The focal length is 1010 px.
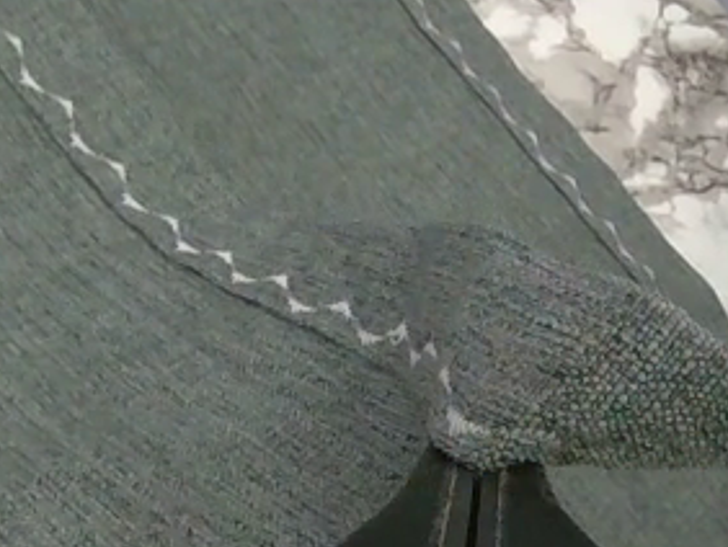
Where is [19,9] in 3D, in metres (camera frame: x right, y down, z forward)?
(-0.097, -0.076, 0.313)

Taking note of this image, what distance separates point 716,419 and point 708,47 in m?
0.36

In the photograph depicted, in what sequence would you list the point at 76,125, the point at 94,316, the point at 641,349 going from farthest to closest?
the point at 76,125 > the point at 94,316 > the point at 641,349

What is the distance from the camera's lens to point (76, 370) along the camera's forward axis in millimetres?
268

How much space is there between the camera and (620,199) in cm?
36.6

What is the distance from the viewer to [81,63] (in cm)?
31.3

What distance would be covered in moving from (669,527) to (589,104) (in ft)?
0.56

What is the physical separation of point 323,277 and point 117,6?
0.359ft

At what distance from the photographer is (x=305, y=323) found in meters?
0.29

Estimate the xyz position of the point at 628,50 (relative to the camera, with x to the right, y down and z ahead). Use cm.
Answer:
(11.2, -9.5, 42.1)

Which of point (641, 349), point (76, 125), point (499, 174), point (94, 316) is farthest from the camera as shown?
point (499, 174)

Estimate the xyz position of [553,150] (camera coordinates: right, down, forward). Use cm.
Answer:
(7.0, -4.5, 36.6)

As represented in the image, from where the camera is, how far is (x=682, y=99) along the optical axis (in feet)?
1.38

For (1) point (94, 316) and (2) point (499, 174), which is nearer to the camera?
(1) point (94, 316)

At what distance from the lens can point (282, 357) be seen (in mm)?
287

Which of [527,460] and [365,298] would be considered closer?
[527,460]

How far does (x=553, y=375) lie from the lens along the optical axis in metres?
0.12

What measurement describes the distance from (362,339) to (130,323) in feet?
0.20

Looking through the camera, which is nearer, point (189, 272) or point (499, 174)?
point (189, 272)

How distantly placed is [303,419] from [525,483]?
16.9 centimetres

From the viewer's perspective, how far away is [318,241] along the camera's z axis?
305 mm

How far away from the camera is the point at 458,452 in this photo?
0.410 feet

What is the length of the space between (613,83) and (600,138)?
33 millimetres
